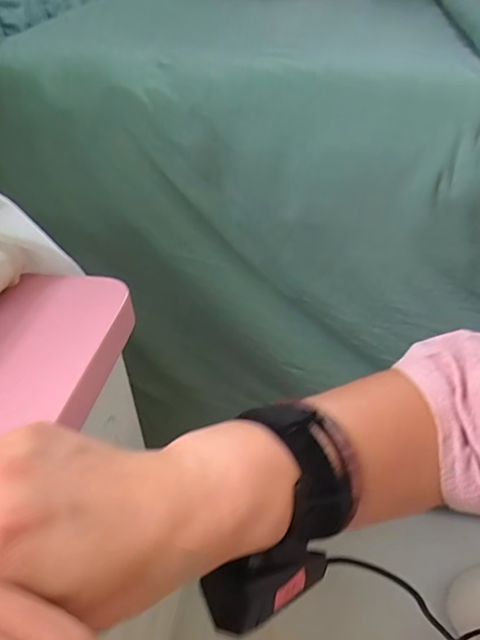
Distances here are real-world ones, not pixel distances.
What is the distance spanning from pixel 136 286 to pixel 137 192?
0.306ft

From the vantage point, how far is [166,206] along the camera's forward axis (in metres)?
0.478

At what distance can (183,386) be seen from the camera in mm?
601

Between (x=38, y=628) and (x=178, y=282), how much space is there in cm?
40.9

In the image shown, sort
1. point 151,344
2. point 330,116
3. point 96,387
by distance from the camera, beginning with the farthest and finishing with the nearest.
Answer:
1. point 151,344
2. point 330,116
3. point 96,387

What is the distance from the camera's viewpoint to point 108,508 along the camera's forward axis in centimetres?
15.6

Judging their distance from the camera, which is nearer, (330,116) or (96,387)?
(96,387)

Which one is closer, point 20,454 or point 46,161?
point 20,454

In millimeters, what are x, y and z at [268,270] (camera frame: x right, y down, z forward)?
(26, -42, 498)

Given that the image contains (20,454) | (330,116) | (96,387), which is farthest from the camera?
(330,116)

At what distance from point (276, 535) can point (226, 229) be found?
339mm

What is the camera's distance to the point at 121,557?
0.151 m

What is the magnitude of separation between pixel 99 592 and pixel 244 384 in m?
0.442

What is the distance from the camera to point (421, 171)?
445mm

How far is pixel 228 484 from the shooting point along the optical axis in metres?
0.187

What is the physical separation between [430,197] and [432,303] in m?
0.096

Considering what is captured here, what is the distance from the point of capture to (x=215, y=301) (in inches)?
20.38

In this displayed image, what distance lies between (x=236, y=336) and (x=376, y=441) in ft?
1.036

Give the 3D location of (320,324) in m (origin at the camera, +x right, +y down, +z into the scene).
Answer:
(0.082, 0.009, 0.520)

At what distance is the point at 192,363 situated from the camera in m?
0.580

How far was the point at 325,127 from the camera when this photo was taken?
44.1 centimetres

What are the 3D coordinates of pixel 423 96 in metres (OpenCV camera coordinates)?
(0.139, -0.162, 0.433)
